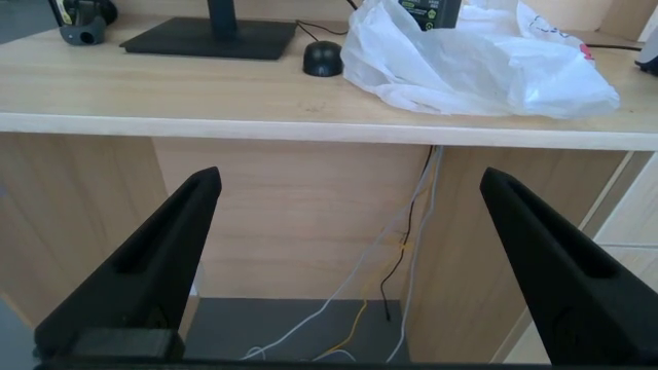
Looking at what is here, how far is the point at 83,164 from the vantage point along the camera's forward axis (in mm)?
606

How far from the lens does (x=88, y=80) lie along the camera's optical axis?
0.386 m

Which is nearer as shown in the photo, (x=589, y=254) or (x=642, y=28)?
(x=589, y=254)

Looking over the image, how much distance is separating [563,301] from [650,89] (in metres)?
0.497

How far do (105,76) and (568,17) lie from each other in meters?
0.868

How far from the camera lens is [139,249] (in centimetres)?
8.7

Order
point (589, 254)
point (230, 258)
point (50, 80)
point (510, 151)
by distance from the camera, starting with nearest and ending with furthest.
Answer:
1. point (589, 254)
2. point (50, 80)
3. point (510, 151)
4. point (230, 258)

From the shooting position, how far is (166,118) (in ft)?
1.053

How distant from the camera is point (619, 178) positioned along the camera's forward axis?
0.366 m

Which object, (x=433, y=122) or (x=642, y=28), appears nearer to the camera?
(x=433, y=122)

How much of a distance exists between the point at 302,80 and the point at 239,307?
96.8cm

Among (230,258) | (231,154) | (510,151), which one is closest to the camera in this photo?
(510,151)

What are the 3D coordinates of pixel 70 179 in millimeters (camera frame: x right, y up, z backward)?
(-449, 23, -580)

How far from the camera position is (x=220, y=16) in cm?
51.5

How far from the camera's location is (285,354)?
1.064 metres

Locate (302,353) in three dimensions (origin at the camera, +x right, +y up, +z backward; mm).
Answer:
(-80, -512, -1066)

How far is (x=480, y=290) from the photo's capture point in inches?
25.06

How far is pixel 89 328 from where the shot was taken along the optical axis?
64 mm

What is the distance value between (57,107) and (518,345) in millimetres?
709

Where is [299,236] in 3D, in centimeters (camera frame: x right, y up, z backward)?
(-8.6, -13.6, -102.2)

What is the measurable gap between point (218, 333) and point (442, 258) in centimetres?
76.0

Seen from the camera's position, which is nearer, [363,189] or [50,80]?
[50,80]

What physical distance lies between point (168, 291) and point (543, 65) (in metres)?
0.292
